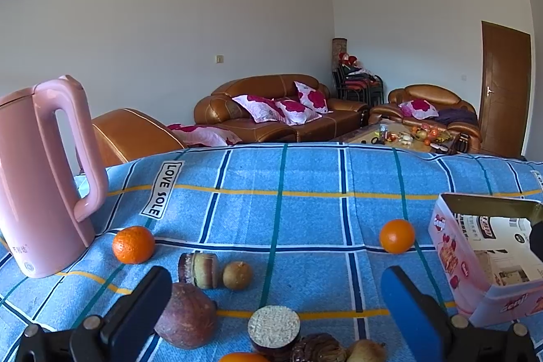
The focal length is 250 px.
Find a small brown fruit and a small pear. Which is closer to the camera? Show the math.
Small brown fruit: pixel (237, 274), depth ≈ 20.2 cm
Small pear: pixel (366, 356), depth ≈ 12.2 cm
Compare the depths: 12.2 < 20.2
Closer: small pear
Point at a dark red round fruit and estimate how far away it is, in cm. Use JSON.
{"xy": [187, 316], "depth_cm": 13.8}
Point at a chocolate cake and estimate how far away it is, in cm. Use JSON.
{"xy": [317, 361], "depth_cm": 12.0}
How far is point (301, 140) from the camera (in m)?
2.178
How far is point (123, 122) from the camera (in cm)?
96.4
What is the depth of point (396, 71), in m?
3.437
